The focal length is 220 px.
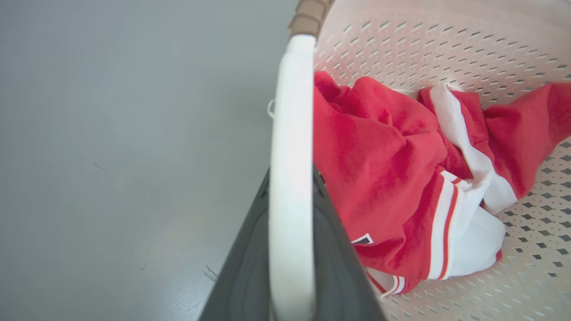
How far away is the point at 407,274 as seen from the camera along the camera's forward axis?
15.2 centimetres

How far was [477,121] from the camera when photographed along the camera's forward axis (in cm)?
18.3

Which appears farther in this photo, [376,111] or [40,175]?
[40,175]

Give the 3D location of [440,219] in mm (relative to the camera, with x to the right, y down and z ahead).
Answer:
(108, 46, 149)

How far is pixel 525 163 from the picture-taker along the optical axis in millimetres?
164

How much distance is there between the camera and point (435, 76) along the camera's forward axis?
0.19 meters

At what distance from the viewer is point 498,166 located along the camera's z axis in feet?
0.57

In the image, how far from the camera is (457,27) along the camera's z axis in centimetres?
14.8

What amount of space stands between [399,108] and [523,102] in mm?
125

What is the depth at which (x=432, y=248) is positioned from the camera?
0.15 m

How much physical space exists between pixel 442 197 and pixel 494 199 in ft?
0.25

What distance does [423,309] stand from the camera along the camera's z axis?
0.564 ft

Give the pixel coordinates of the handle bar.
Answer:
(290, 179)

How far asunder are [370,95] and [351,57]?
0.167 feet

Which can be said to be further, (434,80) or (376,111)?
(434,80)

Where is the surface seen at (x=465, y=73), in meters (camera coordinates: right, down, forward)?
(0.157, -0.070, 0.184)

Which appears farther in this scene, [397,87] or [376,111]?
[397,87]

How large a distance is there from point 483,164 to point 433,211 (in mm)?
66
